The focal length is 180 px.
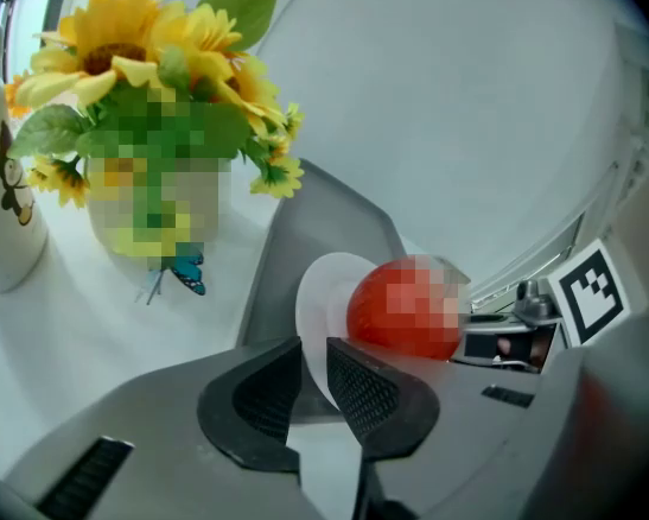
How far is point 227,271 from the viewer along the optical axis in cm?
15.0

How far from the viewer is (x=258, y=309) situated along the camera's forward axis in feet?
0.444

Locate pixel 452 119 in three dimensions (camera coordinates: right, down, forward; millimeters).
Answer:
(365, -384, 362)

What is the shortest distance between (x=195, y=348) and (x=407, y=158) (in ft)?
2.014

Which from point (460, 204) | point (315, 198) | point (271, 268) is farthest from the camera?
point (460, 204)

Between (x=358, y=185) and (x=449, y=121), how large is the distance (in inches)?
12.97

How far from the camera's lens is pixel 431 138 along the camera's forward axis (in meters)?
0.412

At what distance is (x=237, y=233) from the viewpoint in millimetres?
178

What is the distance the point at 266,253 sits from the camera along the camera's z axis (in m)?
0.146

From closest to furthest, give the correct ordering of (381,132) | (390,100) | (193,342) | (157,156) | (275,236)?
1. (157,156)
2. (193,342)
3. (275,236)
4. (390,100)
5. (381,132)

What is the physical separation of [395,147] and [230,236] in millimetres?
496

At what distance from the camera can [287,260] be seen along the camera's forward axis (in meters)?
0.178

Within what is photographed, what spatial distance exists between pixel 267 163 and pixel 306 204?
0.511 feet

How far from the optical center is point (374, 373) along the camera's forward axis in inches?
2.53

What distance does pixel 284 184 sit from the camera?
11.1cm

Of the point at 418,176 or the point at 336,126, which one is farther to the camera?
the point at 418,176

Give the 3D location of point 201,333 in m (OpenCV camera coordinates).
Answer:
(-0.091, 0.056, 0.112)

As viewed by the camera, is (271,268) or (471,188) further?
(471,188)

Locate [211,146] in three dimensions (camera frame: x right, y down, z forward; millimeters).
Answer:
(-47, -48, 59)

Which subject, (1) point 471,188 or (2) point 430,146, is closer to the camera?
(2) point 430,146

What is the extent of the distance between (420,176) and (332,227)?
0.442 metres

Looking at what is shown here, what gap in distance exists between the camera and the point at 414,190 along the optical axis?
551 millimetres
